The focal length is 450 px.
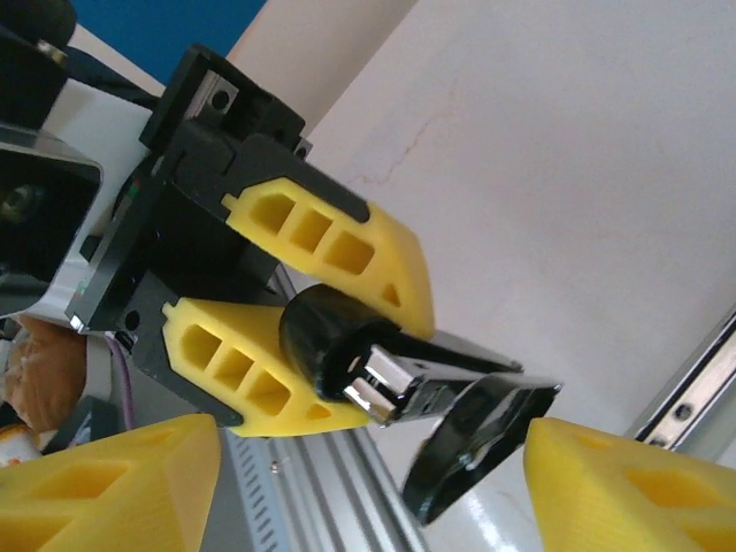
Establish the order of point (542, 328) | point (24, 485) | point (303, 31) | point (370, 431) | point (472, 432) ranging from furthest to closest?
point (303, 31)
point (370, 431)
point (542, 328)
point (472, 432)
point (24, 485)

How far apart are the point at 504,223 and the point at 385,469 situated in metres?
0.212

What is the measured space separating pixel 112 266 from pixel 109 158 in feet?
0.104

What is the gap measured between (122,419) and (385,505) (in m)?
0.487

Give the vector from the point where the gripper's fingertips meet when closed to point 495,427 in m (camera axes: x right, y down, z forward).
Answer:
(0.026, -0.001, 0.003)

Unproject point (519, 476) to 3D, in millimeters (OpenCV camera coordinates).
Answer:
(95, 124, 277)

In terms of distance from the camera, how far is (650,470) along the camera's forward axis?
70 mm

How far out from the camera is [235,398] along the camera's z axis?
0.126 m

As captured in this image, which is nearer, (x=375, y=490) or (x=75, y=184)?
(x=75, y=184)

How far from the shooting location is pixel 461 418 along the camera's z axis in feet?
0.289

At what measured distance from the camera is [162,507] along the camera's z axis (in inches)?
2.77

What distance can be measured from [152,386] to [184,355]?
0.561 metres

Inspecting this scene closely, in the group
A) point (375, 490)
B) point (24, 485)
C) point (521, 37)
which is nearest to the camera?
point (24, 485)

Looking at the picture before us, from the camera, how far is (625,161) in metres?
0.314

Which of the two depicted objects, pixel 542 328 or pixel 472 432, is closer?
pixel 472 432

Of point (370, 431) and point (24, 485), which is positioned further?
point (370, 431)

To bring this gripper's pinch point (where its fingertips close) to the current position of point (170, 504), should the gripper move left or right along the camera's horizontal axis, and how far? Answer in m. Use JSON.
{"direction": "left", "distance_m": 0.033}

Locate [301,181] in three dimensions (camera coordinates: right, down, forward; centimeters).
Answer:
(-1.7, -2.5, 12.0)

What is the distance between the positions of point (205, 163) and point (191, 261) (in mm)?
39

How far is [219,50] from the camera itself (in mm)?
588

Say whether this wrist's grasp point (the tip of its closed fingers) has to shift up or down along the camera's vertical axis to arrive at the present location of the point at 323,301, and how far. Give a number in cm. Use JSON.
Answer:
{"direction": "up", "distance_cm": 2.7}

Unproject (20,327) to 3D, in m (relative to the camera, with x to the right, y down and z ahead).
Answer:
(-0.559, 0.083, 0.723)

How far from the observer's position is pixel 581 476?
0.071m

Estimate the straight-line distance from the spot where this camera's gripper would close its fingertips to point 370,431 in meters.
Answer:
0.286

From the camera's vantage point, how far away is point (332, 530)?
348 mm

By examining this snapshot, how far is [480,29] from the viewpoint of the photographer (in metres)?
0.481

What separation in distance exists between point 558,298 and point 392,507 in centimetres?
19.0
